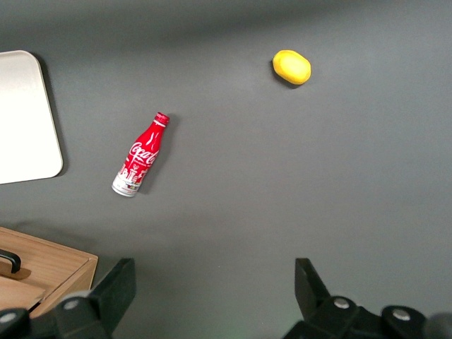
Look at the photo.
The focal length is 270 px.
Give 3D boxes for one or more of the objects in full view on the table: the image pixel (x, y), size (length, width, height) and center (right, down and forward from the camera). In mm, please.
1. red coca-cola bottle: [142, 155]; [190, 52, 43]; [-175, -32, 584] mm

